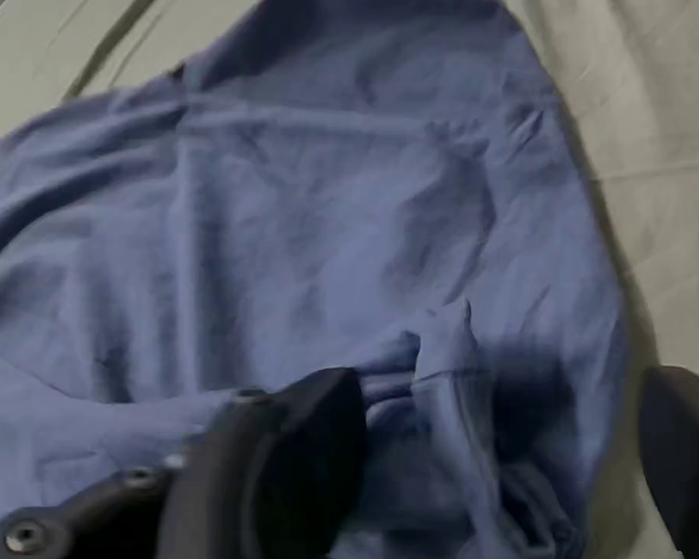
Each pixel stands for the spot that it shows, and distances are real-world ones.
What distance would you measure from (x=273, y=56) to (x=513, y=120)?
0.134 m

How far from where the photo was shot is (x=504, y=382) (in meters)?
0.131

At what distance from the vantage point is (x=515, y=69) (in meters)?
0.171

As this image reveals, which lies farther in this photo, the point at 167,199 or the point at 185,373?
the point at 167,199

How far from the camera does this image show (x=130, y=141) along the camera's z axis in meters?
0.239

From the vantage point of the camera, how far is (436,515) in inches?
4.62

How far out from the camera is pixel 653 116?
0.482 ft

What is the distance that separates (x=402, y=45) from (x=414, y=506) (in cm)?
19.6

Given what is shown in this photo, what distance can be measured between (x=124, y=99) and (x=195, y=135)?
81 millimetres

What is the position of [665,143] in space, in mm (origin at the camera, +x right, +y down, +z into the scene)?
(129, -54, 141)

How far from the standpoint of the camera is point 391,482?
0.124 metres

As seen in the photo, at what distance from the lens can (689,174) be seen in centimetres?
13.3

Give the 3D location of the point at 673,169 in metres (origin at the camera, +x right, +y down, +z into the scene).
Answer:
(0.127, -0.041, 0.136)

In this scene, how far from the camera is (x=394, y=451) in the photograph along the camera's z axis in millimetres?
128

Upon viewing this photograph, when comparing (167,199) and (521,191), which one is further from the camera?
(167,199)

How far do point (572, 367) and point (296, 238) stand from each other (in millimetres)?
115

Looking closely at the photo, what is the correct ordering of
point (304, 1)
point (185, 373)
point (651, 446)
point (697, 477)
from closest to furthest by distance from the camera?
point (697, 477), point (651, 446), point (185, 373), point (304, 1)

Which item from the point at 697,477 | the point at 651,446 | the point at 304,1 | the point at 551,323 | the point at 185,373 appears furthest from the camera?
the point at 304,1

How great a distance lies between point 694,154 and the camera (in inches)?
5.29

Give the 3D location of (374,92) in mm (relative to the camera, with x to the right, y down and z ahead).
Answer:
(9, -86, 192)

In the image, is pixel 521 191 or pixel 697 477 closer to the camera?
pixel 697 477

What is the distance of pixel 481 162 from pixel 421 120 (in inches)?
1.37

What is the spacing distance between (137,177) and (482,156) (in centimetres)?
18.6
